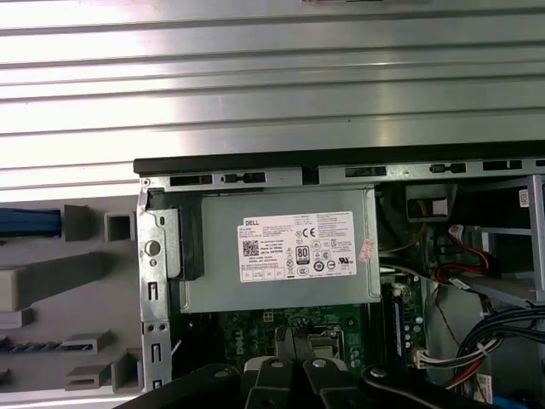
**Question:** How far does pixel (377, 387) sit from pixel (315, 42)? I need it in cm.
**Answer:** 37.7 centimeters.

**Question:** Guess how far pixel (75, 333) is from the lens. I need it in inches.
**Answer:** 14.3 inches.

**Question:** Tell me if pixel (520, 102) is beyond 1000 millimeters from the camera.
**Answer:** No.

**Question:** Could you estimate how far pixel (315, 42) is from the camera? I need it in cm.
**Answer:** 38.6 centimeters.

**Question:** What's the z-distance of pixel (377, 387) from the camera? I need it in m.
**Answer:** 0.102 meters.

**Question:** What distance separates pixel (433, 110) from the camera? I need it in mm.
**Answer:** 386 millimeters.

